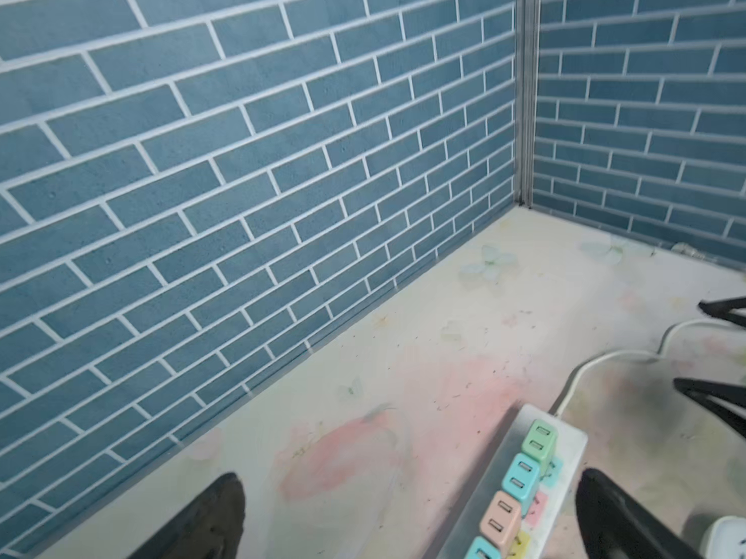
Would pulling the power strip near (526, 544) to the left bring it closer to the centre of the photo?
Yes
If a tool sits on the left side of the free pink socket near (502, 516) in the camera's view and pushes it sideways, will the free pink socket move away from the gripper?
Yes
